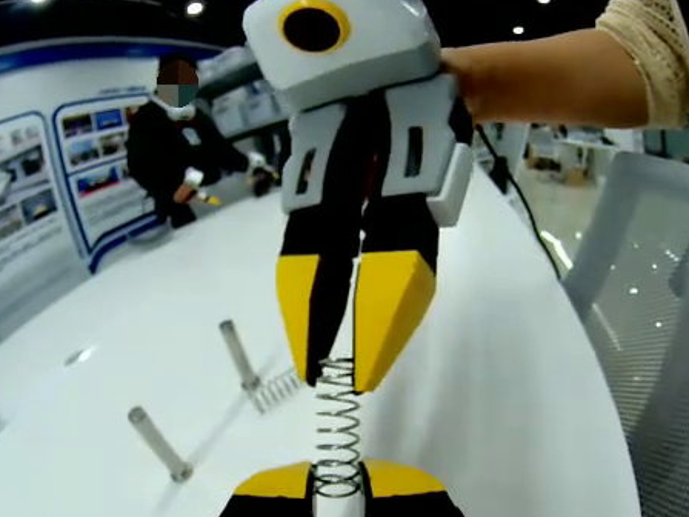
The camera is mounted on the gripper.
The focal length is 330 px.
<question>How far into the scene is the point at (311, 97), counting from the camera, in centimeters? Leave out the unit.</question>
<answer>14.4</answer>
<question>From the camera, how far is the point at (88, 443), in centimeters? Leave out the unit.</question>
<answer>18.0</answer>
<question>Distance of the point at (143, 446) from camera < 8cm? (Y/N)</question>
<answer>N</answer>
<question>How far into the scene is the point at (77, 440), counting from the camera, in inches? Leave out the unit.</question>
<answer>7.1</answer>
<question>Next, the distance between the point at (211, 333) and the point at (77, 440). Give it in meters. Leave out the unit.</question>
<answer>0.188</answer>
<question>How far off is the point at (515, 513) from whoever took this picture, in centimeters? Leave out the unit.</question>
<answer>10.4</answer>
